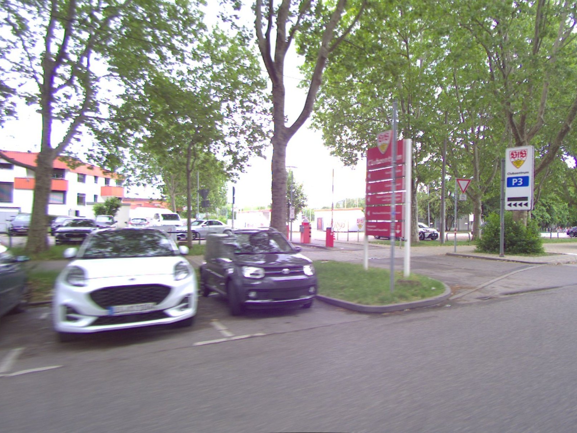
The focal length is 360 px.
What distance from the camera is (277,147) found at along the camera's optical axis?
1104cm

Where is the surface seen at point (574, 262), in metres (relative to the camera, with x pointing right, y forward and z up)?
(11.52, 13.57, -1.78)

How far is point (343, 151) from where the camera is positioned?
28449mm

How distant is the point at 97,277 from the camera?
465cm

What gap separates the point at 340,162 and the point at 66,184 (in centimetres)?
3248

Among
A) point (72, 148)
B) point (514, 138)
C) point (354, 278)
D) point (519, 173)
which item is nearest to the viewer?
point (354, 278)

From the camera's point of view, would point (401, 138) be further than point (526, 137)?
No

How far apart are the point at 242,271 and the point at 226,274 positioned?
602mm

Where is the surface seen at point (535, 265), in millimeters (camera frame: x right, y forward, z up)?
(9144, 12565, -1736)

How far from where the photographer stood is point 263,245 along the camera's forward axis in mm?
8318

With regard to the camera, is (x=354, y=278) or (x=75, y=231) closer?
(x=354, y=278)

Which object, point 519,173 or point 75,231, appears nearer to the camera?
point 519,173

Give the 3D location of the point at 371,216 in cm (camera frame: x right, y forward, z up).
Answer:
(250, 1052, 0)

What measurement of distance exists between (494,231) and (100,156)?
22.7 meters

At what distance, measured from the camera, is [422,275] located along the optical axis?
8.92 meters

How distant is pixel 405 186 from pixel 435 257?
7098 millimetres

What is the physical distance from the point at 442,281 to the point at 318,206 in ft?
184

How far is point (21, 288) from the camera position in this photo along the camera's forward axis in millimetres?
7153

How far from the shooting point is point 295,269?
6.49m

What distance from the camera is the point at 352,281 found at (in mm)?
8538

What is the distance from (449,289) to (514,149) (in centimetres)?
1070

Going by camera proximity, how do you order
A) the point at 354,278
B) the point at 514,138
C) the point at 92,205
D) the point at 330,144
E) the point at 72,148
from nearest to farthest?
the point at 354,278, the point at 514,138, the point at 72,148, the point at 330,144, the point at 92,205

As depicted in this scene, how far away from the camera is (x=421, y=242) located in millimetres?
22983
